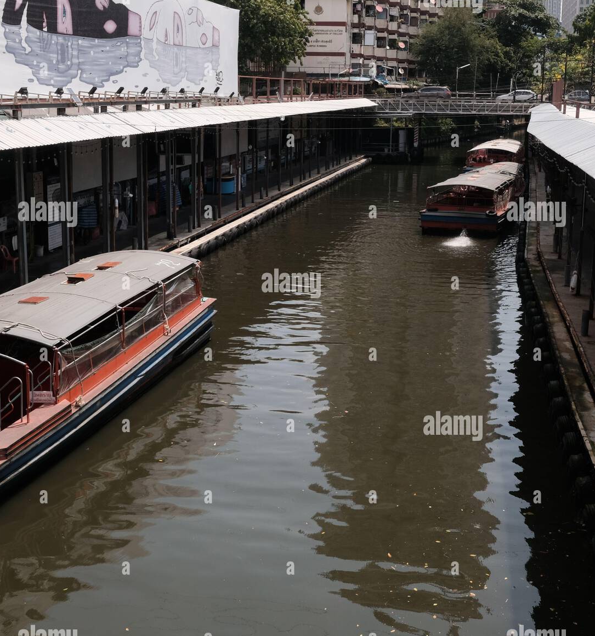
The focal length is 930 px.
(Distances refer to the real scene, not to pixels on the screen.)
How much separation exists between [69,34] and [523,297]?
780 inches

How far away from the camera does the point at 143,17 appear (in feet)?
137

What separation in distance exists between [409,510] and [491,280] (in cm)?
1888

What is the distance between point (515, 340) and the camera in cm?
2411

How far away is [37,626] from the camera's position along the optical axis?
11069 millimetres

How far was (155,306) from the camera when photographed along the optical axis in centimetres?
2037

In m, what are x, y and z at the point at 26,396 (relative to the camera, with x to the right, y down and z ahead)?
(-4.47, 1.29, 15.26)

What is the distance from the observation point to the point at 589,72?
69.4 m

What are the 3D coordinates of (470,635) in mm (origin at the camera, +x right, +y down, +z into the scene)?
(2030, 3727, 10956)

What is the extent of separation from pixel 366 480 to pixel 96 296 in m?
6.52

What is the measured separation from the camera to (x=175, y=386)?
65.8ft

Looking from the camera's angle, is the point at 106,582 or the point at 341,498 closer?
the point at 106,582

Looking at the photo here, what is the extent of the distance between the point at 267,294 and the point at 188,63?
2307 cm

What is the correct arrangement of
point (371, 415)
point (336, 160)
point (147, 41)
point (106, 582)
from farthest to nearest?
point (336, 160) → point (147, 41) → point (371, 415) → point (106, 582)

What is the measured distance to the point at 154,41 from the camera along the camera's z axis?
141ft

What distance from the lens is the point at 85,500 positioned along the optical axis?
47.4 ft

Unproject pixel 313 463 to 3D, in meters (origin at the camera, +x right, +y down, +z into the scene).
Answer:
(0.27, 2.49, 15.92)

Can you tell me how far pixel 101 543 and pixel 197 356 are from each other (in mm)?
9270

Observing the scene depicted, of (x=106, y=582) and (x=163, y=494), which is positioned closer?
(x=106, y=582)

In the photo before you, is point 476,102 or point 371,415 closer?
point 371,415

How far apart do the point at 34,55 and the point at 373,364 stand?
19075 millimetres

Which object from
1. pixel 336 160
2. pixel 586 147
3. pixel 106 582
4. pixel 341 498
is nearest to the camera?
pixel 106 582

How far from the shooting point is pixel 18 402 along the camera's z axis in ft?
50.9
